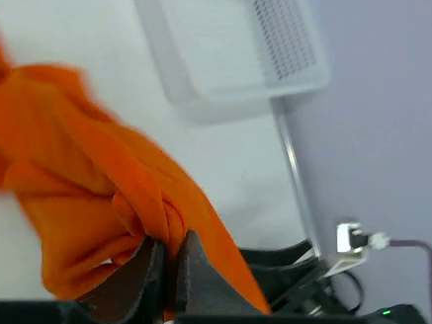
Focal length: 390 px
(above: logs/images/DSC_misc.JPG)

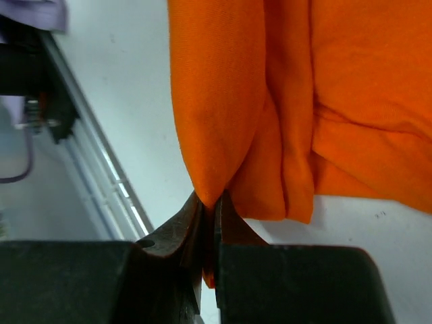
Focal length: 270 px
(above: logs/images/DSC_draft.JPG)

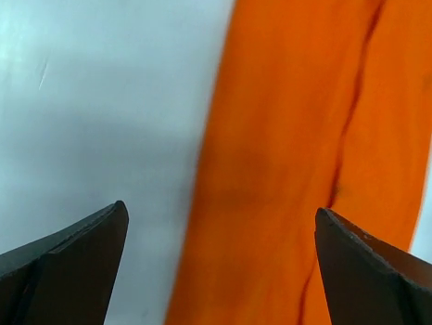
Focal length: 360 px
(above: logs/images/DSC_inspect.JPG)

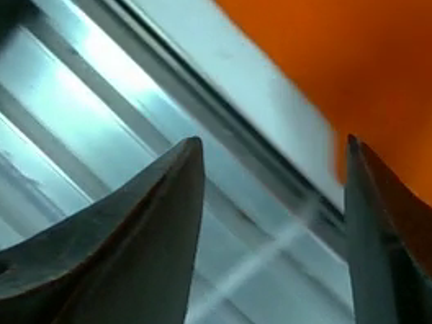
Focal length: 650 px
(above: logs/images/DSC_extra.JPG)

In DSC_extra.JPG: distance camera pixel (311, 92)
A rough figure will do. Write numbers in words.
nineteen centimetres
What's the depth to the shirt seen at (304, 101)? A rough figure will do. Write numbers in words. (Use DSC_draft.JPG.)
fourteen centimetres
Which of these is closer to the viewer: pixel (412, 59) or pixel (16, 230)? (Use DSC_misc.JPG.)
pixel (16, 230)
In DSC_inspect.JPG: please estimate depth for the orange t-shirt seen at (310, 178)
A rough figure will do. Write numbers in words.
twenty-six centimetres
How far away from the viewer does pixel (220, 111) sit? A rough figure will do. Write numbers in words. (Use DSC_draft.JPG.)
eleven centimetres
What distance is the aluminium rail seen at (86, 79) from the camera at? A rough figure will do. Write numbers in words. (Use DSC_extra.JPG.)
twenty-one centimetres
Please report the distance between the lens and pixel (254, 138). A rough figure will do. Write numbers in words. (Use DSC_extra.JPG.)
twenty centimetres
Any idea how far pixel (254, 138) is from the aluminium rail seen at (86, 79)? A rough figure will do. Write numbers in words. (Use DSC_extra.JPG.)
six centimetres
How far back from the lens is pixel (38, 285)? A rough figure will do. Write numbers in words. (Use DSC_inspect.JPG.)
nine centimetres
